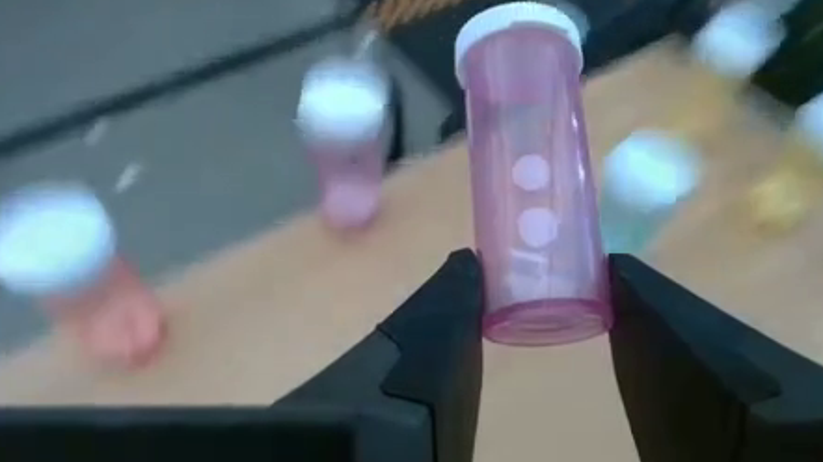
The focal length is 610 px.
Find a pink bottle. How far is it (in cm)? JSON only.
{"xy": [516, 49], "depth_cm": 11.7}
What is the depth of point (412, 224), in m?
0.24
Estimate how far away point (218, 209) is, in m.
1.37
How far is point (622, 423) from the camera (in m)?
0.20
